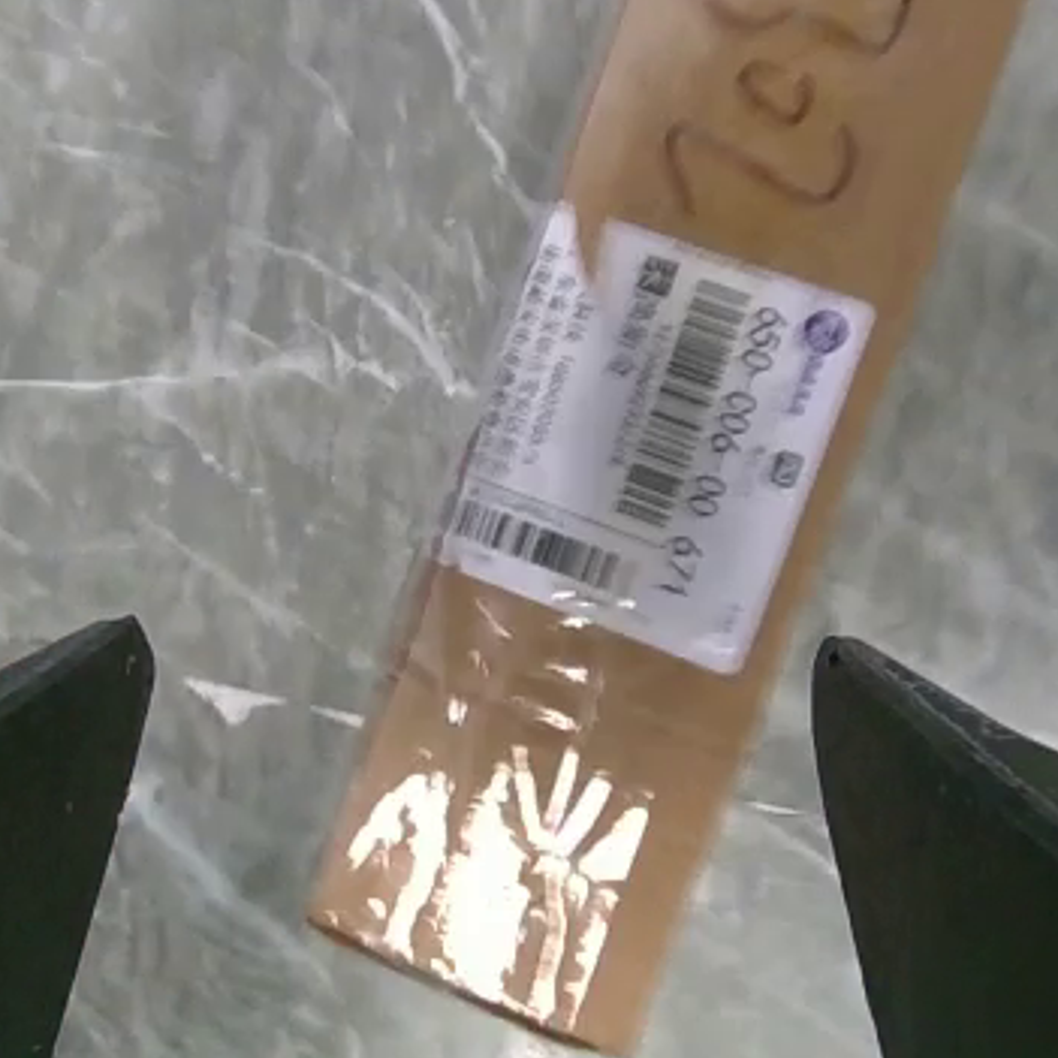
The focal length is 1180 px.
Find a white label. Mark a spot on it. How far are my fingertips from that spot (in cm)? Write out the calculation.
Where the fingertips would meet: at (476, 660), depth ~ 14.9 cm
White label: at (664, 399), depth ~ 22.7 cm
Forward = object depth - fingertip depth = 22.7 - 14.9 = 7.8 cm
Right of the fingertips ~ 3.3 cm
Down from the fingertips ~ -4.1 cm
Total distance = sqrt(forward**2 + right**2 + down**2) = sqrt(7.8**2 + 3.3**2 + (-4.1)**2) = 9.4 cm
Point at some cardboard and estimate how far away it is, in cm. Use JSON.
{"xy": [812, 31], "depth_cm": 22.2}
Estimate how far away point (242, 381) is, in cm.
31.9
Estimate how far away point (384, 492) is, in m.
0.313
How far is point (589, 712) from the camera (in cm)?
22.9
